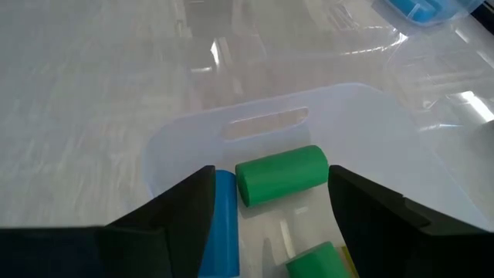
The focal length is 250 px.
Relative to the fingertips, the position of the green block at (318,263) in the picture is lower.
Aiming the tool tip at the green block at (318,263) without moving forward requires 3.0 cm right and 6.0 cm down.
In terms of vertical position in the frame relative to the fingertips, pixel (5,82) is further up.
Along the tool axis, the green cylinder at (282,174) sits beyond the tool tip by 5.2 cm.
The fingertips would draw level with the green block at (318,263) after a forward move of 1.2 cm.
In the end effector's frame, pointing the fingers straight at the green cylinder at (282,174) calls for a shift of 1.3 cm right and 2.5 cm down.
